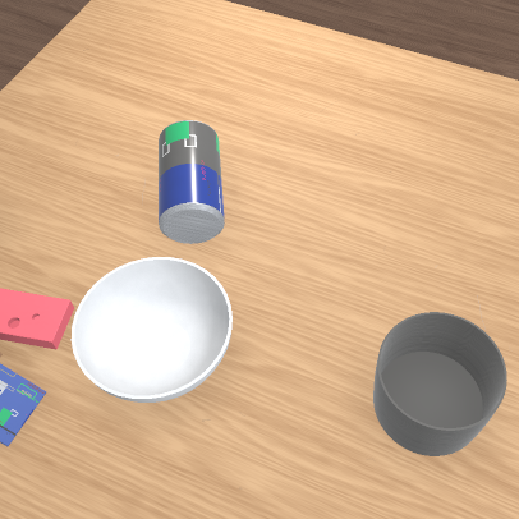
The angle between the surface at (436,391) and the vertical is 90 deg.
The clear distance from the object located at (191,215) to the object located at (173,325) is 5 cm.
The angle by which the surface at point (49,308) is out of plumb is 90 deg.
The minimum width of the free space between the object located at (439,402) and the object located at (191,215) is 21 cm.
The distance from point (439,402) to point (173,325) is 26 cm.
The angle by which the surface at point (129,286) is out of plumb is 29 deg.
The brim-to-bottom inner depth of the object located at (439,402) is 7 cm.
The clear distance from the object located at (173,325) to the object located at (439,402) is 13 cm.
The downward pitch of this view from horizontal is 56 deg.
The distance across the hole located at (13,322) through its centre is 1 cm.
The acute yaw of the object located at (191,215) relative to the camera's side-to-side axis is 85 deg.
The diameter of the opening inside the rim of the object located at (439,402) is 10 cm.
